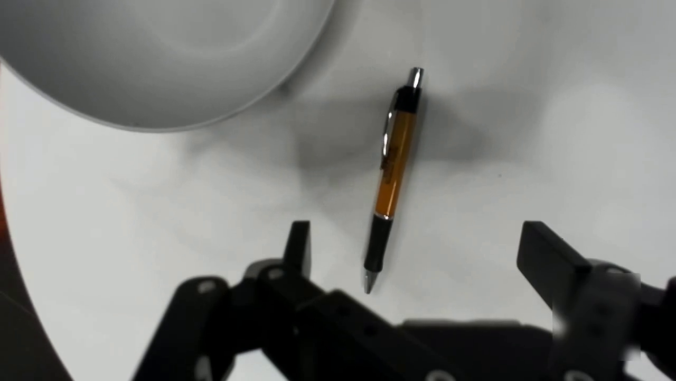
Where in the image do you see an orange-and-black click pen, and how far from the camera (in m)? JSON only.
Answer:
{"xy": [393, 178], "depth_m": 0.228}

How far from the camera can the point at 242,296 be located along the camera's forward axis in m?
0.113

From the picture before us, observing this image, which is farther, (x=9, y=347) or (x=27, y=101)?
(x=9, y=347)

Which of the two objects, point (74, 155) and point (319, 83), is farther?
point (74, 155)

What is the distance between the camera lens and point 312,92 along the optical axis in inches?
9.00

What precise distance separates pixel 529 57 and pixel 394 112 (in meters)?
0.079

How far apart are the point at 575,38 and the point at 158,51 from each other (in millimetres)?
232

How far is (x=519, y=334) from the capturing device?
9.2 centimetres

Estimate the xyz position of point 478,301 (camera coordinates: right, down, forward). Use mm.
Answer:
(89, 72, 252)

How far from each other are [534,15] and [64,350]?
1.241ft

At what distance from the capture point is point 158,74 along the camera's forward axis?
0.214 m

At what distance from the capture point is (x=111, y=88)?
195mm

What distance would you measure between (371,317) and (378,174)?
0.502ft

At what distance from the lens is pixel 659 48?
0.685 ft

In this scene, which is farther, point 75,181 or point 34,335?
point 34,335

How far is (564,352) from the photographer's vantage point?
0.247 feet

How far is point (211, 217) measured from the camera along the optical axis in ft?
0.826

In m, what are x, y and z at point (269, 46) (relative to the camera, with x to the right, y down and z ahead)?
(-0.040, -0.080, 0.214)
